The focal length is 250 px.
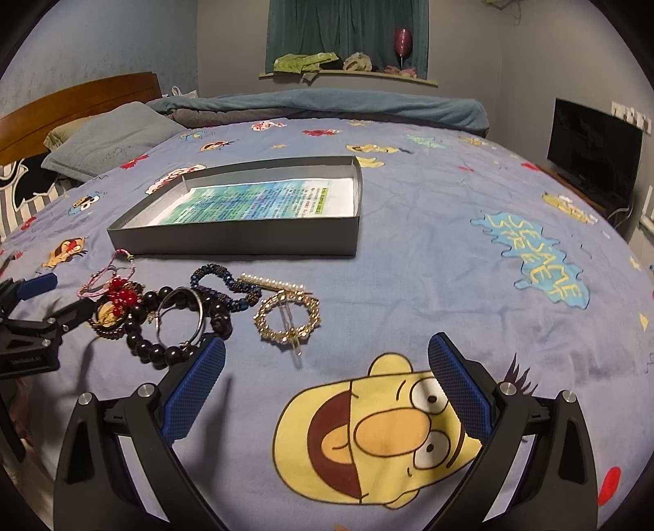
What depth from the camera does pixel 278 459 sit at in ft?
0.302

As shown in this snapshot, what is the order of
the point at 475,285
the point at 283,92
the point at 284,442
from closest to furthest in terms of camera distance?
the point at 284,442 < the point at 475,285 < the point at 283,92

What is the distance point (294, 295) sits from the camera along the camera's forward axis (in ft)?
0.559

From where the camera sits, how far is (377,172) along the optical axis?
38.0cm

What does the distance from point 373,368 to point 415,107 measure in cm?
120.0

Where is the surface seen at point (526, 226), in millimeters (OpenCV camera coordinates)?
(262, -54, 244)

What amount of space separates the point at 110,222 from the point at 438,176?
573mm

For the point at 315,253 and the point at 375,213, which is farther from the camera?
the point at 375,213

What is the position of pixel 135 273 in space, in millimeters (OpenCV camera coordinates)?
(-191, 6, 203)

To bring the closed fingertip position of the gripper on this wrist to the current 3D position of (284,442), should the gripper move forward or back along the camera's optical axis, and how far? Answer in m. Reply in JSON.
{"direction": "back", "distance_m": 0.031}

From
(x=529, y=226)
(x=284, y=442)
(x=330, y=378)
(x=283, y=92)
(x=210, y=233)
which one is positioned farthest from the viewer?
(x=283, y=92)

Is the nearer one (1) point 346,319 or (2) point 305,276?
(1) point 346,319

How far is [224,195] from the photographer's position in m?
0.335

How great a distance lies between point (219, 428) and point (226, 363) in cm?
4.0

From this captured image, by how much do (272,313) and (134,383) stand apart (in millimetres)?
110

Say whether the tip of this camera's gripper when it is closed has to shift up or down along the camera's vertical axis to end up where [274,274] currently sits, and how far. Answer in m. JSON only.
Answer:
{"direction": "up", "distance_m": 0.032}

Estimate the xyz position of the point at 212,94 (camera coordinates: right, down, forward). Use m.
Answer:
(-1.087, -1.697, 1.853)

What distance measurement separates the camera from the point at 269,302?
0.532ft

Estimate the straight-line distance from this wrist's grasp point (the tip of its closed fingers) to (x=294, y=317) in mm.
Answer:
34

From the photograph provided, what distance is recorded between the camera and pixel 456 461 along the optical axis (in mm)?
81

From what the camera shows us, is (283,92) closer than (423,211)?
No

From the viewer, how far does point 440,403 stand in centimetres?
10.6

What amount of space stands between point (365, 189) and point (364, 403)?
27.2 cm

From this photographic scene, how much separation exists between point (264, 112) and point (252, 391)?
1229 millimetres

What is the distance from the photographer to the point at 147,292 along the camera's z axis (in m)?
0.164

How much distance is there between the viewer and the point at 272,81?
1792mm

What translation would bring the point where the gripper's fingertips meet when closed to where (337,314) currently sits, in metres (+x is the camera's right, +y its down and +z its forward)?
(0.007, -0.007, 0.028)
